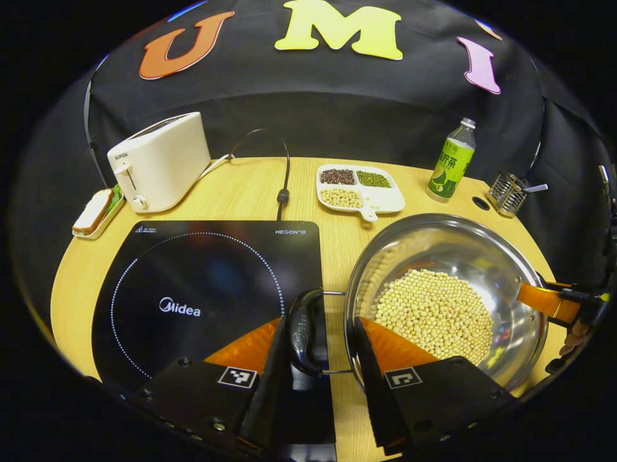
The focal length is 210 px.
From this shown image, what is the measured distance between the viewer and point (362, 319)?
0.446 feet

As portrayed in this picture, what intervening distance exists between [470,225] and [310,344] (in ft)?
0.754

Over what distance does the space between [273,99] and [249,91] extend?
7.2cm

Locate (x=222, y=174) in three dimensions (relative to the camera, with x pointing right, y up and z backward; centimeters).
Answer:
(-18.6, 13.6, -39.8)

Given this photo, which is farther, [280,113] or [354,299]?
[280,113]

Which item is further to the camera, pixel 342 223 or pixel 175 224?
pixel 342 223

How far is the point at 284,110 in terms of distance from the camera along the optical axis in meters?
0.446

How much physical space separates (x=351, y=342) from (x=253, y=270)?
4.49 inches

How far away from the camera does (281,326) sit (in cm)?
12.6

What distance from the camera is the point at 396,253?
0.663ft

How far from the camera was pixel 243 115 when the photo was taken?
17.37 inches

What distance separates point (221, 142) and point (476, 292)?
26.30 inches

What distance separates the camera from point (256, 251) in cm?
20.5

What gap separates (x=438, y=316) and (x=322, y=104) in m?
0.558

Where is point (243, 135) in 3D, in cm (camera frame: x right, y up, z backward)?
(-18.3, 29.4, -48.7)

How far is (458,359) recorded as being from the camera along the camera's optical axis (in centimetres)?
5.8

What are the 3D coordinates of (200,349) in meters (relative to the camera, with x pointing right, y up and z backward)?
(-0.089, -0.105, -0.120)

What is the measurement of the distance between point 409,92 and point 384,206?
0.425 m

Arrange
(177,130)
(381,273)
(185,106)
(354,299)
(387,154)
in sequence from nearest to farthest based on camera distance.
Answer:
1. (354,299)
2. (381,273)
3. (177,130)
4. (185,106)
5. (387,154)

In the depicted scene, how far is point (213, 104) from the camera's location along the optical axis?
0.401 m

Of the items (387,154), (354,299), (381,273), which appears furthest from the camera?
(387,154)

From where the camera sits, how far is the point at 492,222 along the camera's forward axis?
30.0 cm

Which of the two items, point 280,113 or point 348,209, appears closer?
point 348,209
